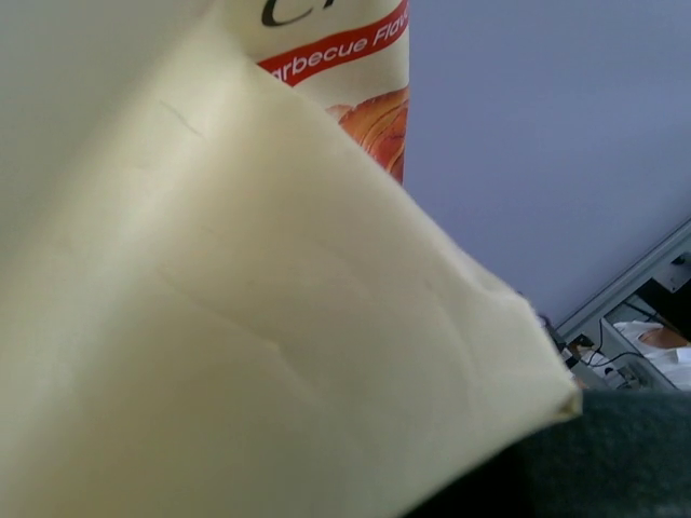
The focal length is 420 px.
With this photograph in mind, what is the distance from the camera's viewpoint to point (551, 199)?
0.71 metres

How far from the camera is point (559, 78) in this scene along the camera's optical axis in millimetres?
650

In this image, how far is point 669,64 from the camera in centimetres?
62.7

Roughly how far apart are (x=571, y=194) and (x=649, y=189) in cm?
12.2

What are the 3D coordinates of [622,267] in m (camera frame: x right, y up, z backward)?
(0.487, -0.007, -0.737)

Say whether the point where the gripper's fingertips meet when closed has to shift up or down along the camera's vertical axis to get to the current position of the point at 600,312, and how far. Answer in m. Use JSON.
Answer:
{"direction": "down", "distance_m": 0.070}

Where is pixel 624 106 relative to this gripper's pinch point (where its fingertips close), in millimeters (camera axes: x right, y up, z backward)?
(438, 266, -504)

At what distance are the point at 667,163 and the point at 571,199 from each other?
0.497 feet

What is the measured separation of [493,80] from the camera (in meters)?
0.62

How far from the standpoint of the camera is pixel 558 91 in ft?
2.16

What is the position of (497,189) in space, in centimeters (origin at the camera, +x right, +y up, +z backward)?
(25.6, 12.6, -71.8)

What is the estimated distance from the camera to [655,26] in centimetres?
61.4

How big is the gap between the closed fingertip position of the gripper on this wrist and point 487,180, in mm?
635

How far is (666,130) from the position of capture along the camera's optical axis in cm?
65.7

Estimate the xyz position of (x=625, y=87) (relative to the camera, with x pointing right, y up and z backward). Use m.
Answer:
(0.432, 0.272, -0.645)

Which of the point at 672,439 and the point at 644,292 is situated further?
the point at 644,292

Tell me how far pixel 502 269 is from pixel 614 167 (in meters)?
0.24

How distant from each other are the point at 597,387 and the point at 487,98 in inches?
28.51

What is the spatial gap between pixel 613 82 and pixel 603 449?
78.6cm

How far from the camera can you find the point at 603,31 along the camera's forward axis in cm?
62.2

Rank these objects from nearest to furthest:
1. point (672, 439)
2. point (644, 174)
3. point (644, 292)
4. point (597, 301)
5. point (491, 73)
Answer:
point (672, 439) → point (491, 73) → point (644, 174) → point (597, 301) → point (644, 292)

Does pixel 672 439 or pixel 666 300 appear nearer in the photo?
pixel 672 439

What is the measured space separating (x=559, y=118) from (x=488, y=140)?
0.378ft

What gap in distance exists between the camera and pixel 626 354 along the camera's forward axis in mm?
901

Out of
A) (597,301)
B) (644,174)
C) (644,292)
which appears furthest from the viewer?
(644,292)

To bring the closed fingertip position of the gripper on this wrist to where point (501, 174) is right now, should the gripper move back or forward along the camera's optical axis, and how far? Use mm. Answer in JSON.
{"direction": "forward", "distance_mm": 560}

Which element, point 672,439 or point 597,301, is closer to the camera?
point 672,439
